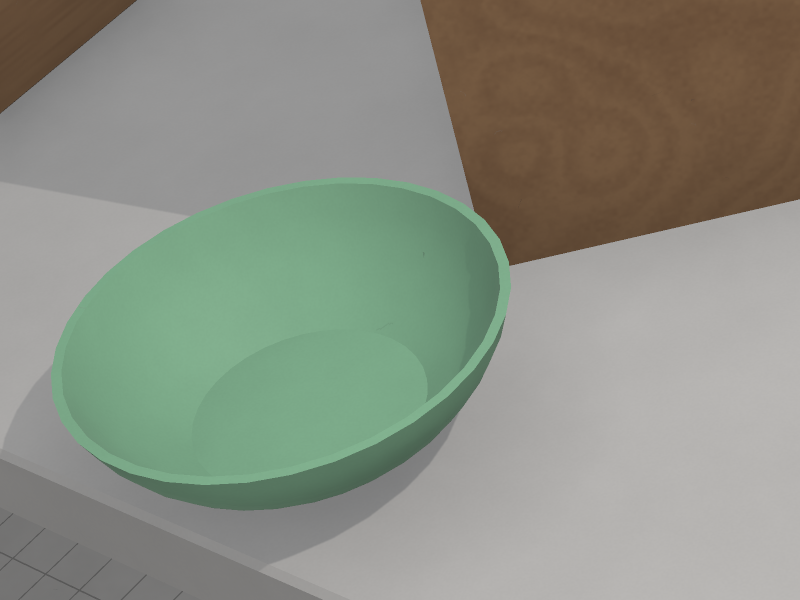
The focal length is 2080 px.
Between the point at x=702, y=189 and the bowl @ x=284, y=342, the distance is thirteen centimetres.
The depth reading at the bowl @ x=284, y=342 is sixty-one centimetres.
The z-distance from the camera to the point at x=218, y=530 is fifty-six centimetres.
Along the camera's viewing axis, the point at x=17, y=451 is sixty-one centimetres out.
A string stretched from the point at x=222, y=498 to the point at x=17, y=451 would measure eleven centimetres.
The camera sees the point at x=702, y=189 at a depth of sixty-one centimetres.
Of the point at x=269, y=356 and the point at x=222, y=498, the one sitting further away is the point at x=269, y=356.
